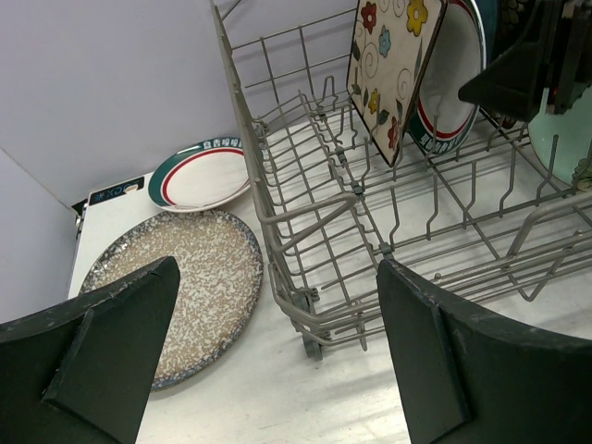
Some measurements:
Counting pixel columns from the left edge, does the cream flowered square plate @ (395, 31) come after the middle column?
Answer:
Yes.
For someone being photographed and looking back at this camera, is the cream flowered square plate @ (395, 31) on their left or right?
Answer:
Left.
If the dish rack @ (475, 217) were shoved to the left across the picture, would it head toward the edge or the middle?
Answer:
The middle.
